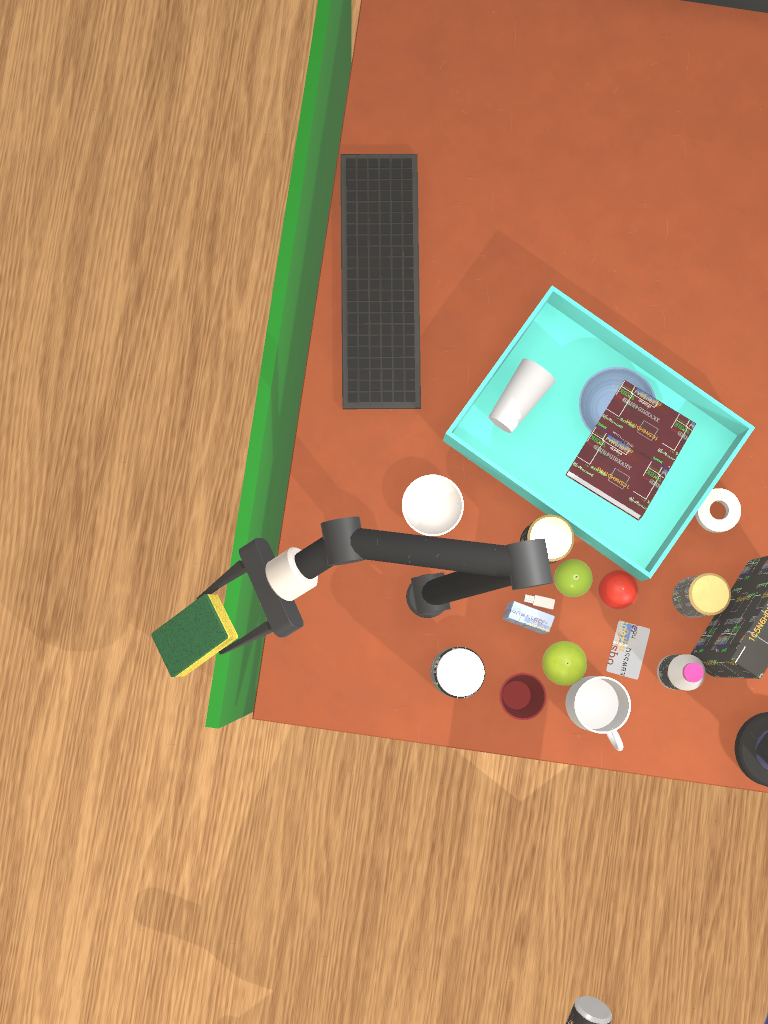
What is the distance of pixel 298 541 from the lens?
228.0cm

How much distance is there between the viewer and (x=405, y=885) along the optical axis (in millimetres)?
3016

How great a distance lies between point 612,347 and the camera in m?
2.32

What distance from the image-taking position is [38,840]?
3.01 metres

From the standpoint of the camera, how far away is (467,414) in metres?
2.31

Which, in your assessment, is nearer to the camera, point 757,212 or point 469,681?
point 469,681

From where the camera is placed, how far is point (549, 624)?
2.19 m

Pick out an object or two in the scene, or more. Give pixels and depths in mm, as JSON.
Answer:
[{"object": "jar", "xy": [457, 672], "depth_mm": 2132}, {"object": "can", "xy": [701, 595], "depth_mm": 2163}]

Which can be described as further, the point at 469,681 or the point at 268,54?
the point at 268,54

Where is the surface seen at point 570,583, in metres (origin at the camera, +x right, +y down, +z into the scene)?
(0.299, 0.115, 2.227)

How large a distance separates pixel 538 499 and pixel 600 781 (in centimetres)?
105.2

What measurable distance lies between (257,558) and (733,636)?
2.376 ft

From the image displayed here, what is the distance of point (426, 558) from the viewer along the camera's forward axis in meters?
1.81

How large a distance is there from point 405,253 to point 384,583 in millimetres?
551

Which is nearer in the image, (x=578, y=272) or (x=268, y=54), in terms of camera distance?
(x=578, y=272)

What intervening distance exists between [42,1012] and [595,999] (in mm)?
1539

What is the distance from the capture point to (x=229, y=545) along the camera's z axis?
308.8cm

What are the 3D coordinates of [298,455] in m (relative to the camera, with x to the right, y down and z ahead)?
(-0.141, -0.093, 2.296)
